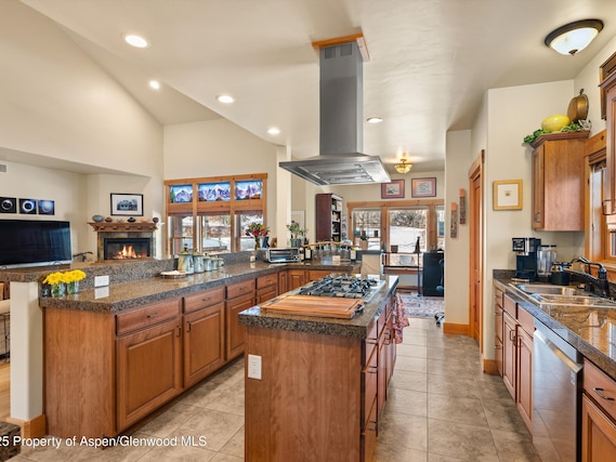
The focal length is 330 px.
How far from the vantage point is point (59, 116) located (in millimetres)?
5828

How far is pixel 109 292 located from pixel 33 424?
92 cm

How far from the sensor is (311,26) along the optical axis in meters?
2.19

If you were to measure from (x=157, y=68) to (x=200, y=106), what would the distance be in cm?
457

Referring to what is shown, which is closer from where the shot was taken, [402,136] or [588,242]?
[588,242]

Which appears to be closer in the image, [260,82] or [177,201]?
[260,82]

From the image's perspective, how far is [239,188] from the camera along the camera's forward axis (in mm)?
7301

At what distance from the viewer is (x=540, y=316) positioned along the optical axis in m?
1.84

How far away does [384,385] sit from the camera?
2372 millimetres

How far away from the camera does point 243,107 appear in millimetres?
3657

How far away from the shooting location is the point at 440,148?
17.8 ft

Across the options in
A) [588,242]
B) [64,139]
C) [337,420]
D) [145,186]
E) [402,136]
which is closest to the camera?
[337,420]

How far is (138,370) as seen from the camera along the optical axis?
2.23 m

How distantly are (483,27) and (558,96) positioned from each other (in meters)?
1.32

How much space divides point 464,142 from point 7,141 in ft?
21.8

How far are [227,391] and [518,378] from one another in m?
2.26

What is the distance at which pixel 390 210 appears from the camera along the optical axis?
7.98 metres

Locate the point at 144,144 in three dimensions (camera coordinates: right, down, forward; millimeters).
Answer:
(-3595, -1910, 7464)

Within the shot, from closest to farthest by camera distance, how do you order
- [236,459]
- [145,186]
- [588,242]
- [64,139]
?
[236,459], [588,242], [64,139], [145,186]

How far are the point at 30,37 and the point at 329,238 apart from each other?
601cm

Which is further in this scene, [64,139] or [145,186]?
[145,186]

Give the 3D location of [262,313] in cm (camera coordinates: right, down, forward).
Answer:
(-24, 44, 181)

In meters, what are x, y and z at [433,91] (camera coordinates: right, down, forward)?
(1.19, -1.32, 3.14)
